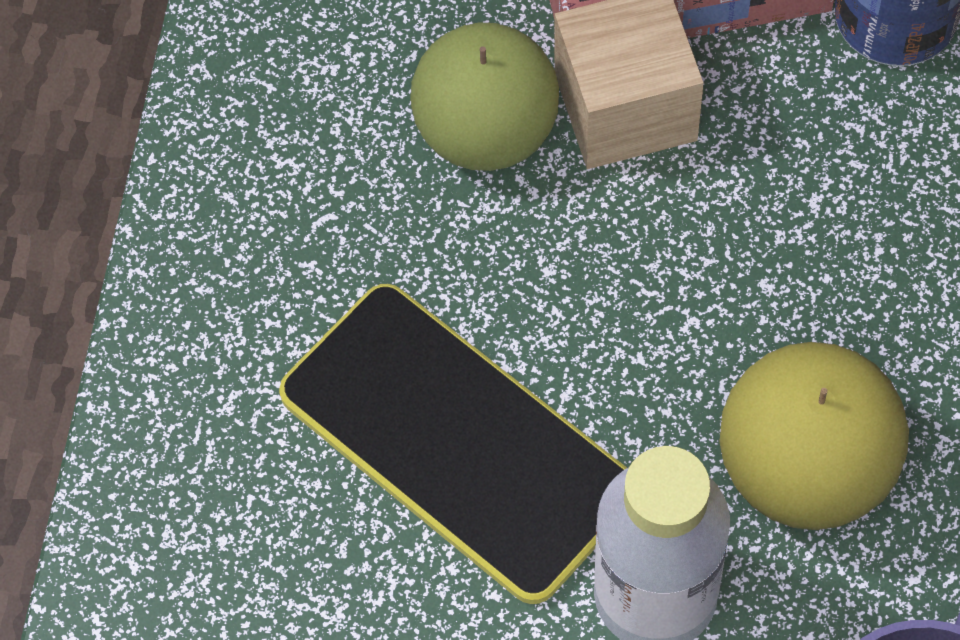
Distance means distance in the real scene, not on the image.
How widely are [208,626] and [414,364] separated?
0.134 metres

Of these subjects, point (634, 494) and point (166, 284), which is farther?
point (166, 284)

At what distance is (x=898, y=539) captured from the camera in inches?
42.10

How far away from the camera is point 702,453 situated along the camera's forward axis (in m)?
1.087

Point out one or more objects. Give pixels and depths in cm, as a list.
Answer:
- phone [455,441]: 108.2 cm
- block [627,78]: 110.4 cm

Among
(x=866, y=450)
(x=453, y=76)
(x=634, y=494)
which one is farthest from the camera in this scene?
(x=453, y=76)

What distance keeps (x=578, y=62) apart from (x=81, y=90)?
98.2cm

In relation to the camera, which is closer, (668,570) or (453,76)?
(668,570)

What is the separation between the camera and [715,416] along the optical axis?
109.3cm

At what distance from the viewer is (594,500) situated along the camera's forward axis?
3.512ft

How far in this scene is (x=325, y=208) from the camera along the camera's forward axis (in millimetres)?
1137

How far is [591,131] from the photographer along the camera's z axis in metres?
1.113

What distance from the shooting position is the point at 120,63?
2.037 meters

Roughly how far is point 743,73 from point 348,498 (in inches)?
9.99

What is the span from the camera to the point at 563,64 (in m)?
1.131

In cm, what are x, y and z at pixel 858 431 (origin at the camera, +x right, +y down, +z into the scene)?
(14.2, 4.2, 102.0)

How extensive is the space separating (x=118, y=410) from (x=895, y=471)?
0.312m

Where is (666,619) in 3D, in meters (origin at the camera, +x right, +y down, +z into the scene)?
(0.070, 0.112, 1.018)
